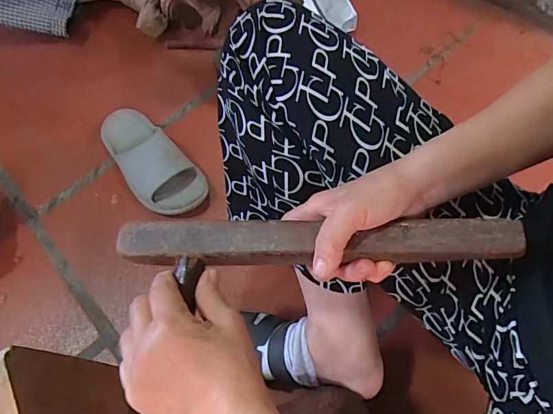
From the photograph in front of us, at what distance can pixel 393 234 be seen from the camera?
31.4cm

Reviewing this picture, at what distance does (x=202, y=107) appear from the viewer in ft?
2.48

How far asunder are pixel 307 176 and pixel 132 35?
1.913ft

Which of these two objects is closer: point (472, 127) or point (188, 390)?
point (188, 390)

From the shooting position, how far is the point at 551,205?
0.36 meters

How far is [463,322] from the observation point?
379mm

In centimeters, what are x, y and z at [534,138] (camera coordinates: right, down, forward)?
(20.0, -5.3, 32.5)

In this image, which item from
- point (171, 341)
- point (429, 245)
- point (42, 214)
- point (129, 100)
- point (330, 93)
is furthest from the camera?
point (129, 100)

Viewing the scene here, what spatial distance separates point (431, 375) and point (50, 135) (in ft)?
2.53

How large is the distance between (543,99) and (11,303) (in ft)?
2.33

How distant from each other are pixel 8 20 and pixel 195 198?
542mm

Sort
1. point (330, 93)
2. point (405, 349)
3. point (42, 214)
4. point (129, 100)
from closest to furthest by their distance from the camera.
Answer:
point (330, 93) → point (405, 349) → point (42, 214) → point (129, 100)

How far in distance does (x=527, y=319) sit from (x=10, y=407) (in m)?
0.42

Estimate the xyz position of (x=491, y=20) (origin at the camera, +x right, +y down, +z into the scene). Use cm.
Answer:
(43.5, -37.8, 84.8)

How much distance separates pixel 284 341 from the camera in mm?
495

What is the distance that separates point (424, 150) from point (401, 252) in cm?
8.2

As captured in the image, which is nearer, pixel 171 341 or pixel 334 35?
pixel 171 341

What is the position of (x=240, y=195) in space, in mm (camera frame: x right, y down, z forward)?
(-42, -13, 487)

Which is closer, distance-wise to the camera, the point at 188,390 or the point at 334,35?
the point at 188,390

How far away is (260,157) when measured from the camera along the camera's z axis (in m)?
0.41

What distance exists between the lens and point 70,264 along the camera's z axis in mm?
651

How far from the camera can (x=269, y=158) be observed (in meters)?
0.41

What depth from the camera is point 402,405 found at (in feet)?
1.71
